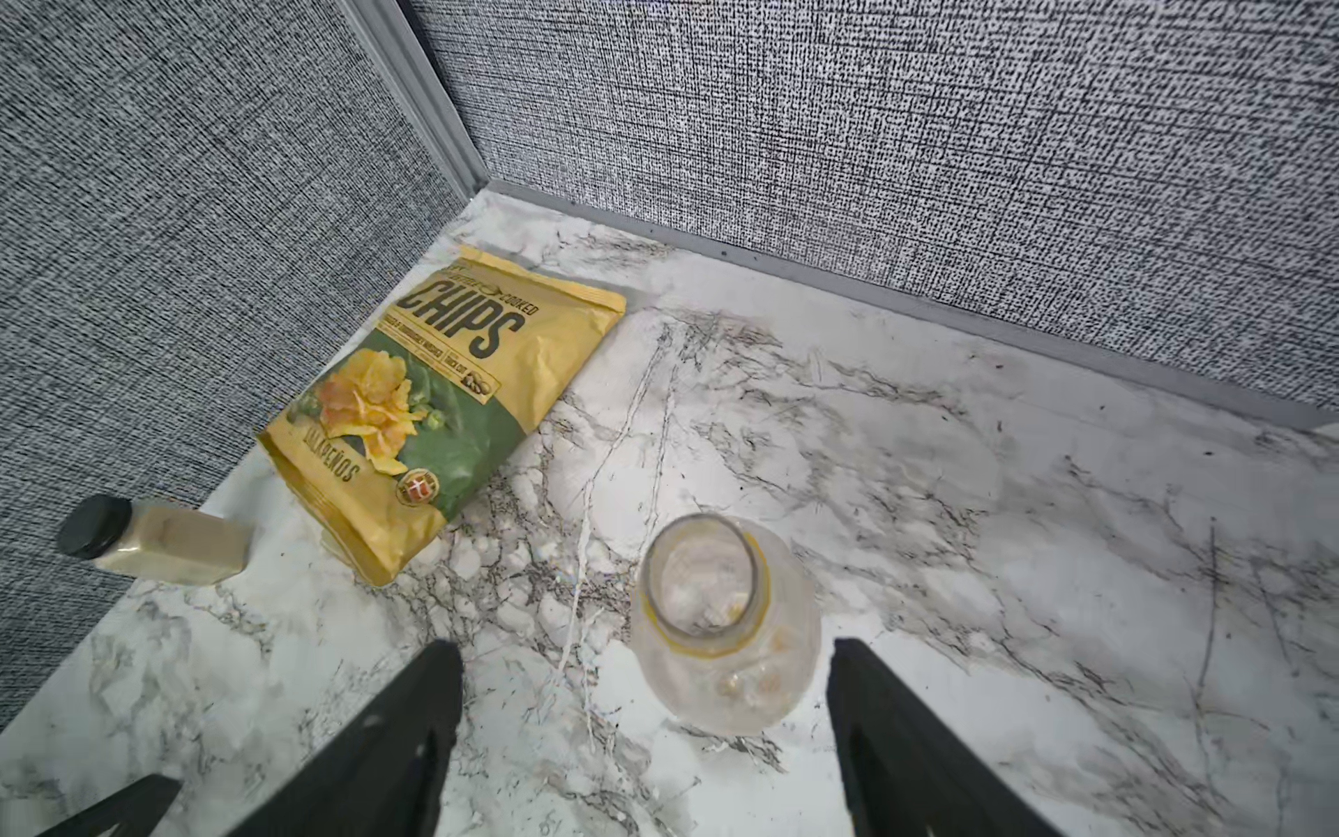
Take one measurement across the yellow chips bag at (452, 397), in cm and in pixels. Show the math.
Physical size: about 15.1 cm
Opposite edges: (378, 323), (508, 453)
Apparent size = sqrt((508 - 378)^2 + (453 - 323)^2) = 184 px
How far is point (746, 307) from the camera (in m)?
0.42
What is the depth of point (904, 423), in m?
0.34
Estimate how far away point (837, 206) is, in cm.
39.9
